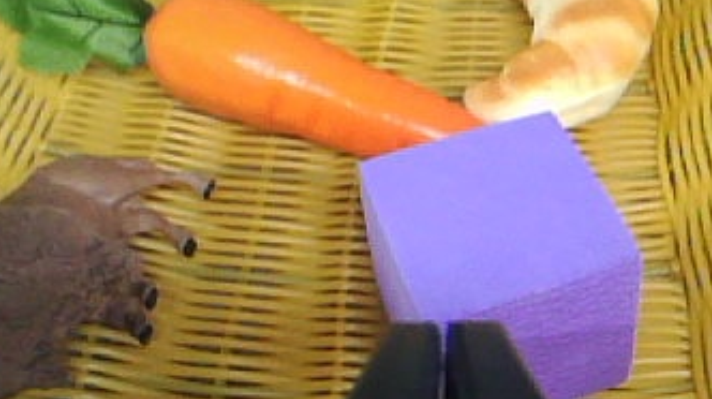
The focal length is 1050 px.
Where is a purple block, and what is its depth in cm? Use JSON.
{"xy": [494, 219], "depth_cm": 27.0}
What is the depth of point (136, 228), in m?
0.311
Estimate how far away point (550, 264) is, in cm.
26.1
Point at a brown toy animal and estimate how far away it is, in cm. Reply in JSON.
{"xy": [46, 262], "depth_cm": 28.8}
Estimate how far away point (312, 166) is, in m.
0.353
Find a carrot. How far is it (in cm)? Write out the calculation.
Location: (226, 56)
Opposite edges: (285, 131), (329, 43)
Apparent size = √((329 - 285)² + (131 - 43)²) = 98 px
Physical size ≈ 3.3 cm
Depth = focal length · physical size / apparent size = 1050 · 3.3 / 98 = 35.4 cm
